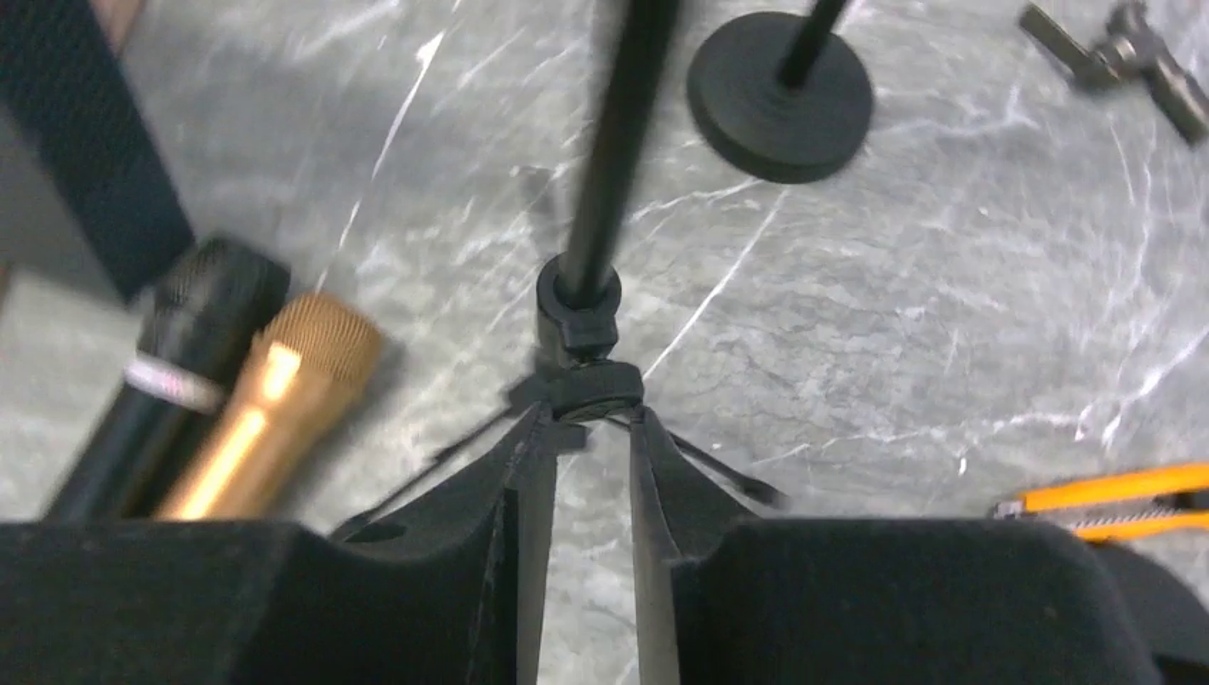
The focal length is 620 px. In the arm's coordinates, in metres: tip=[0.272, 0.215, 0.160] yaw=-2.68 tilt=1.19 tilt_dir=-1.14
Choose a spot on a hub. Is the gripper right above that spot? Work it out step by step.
Hub: pixel (592, 387)
Spot straight below the gripper: (591, 417)
Offset right in the picture ≈ 0.000 m
Offset up in the picture ≈ 0.006 m
Picture right, in the arm's axes = (cos(yaw), sin(yaw)) = (cos(-2.68), sin(-2.68)) = (-0.895, -0.445)
Picture up, in the arm's axes = (-sin(yaw), cos(yaw)) = (0.445, -0.895)
Move = offset right × picture right + offset up × picture up = 0.000 × (-0.895, -0.445) + 0.006 × (0.445, -0.895) = (0.003, -0.005) m
Target = tip + move = (0.272, 0.215) + (0.003, -0.005) = (0.275, 0.210) m
Length of the move = √(0.003² + (-0.005)²) = 0.006 m
Lined up (within 0.02 m)? 0.006 < 0.02, so yes
